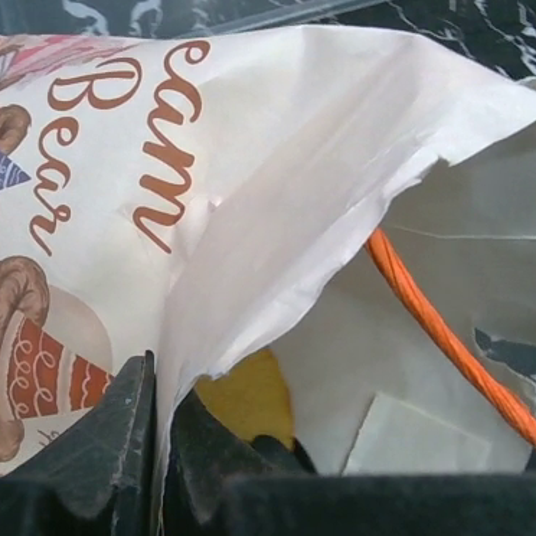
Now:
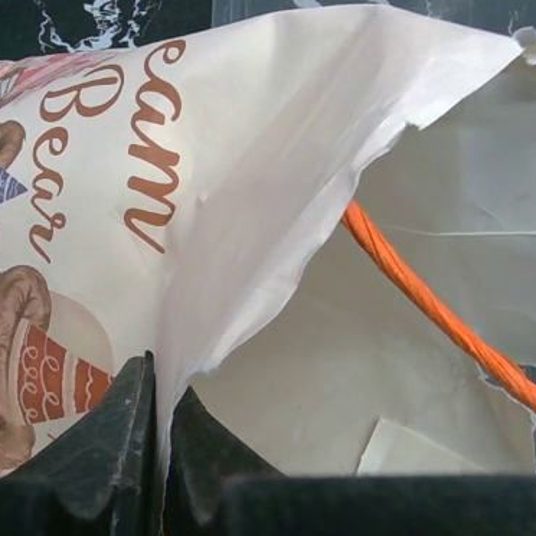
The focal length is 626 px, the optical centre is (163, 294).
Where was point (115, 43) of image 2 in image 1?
out of view
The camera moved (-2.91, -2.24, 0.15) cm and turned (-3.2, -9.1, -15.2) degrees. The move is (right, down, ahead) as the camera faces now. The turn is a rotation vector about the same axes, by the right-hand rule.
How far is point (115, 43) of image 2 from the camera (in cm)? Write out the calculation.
In image 1: out of view, so can't triangulate
Depth ≈ 41.3 cm
